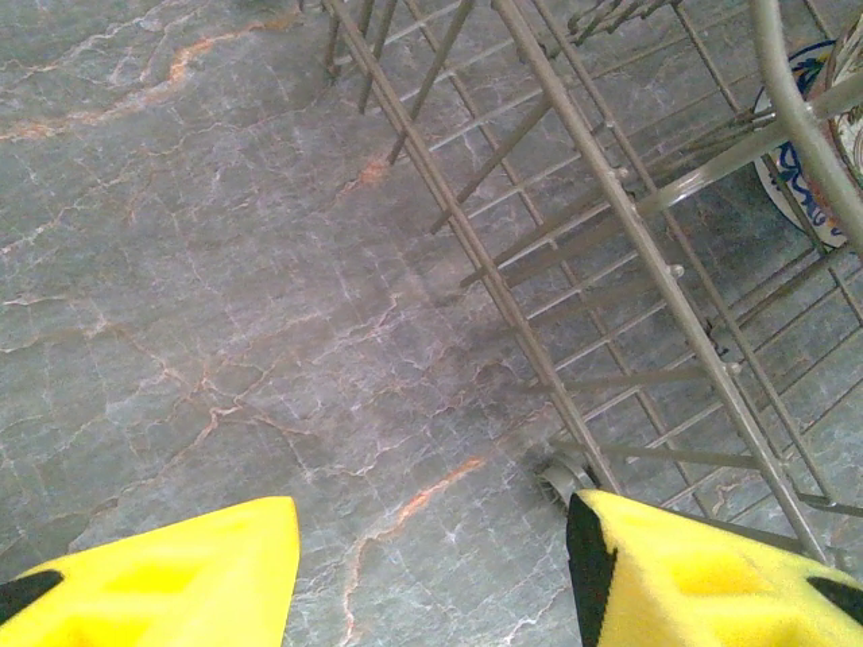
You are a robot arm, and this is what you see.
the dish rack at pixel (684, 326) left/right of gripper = right
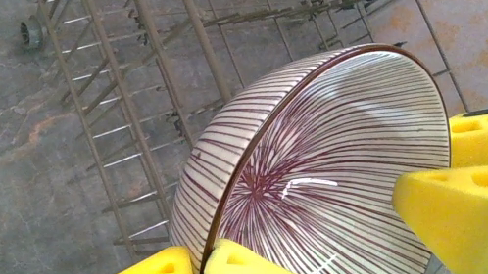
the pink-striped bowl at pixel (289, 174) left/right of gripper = right
